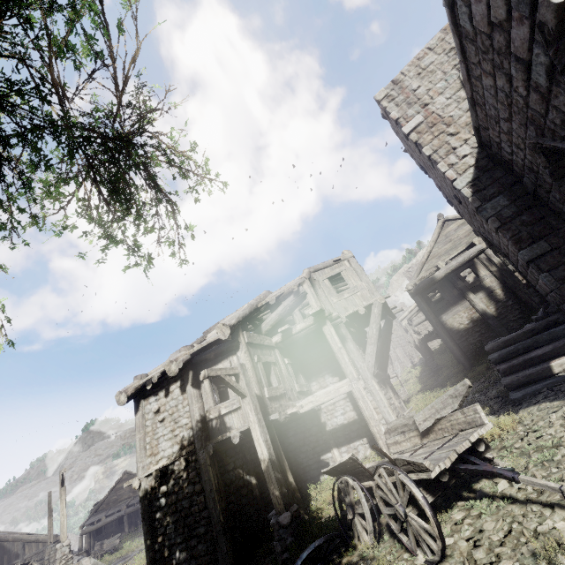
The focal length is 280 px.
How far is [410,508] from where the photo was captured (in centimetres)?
401

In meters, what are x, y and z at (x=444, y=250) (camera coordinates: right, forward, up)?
(11.08, 19.33, 2.20)

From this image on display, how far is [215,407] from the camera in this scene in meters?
9.27

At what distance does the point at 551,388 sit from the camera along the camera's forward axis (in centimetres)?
695

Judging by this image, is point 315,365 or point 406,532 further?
point 315,365

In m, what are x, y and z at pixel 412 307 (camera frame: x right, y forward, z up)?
(12.92, 28.03, -2.50)

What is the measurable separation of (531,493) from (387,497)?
1.91 metres

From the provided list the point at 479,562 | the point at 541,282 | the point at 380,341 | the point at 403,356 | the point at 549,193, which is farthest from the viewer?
the point at 403,356

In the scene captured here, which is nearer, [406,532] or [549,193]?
[406,532]

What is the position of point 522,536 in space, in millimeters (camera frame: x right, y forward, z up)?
(2819, 3322, -2985)

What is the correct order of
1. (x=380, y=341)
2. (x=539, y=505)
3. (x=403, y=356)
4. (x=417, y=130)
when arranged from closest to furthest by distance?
1. (x=539, y=505)
2. (x=417, y=130)
3. (x=380, y=341)
4. (x=403, y=356)

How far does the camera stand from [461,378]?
47.4ft

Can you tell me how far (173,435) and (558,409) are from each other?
34.3 ft

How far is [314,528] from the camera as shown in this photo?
597 cm

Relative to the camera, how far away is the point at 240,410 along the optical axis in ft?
29.4

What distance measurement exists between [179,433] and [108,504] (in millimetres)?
36917

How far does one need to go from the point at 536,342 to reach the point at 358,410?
6.52 meters

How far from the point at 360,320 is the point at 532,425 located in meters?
9.35

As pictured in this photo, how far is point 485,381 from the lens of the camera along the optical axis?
37.4 ft

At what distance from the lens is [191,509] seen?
8477 millimetres

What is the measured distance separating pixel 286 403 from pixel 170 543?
517 cm

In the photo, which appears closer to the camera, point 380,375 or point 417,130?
point 417,130

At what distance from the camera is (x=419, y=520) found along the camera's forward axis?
382 cm
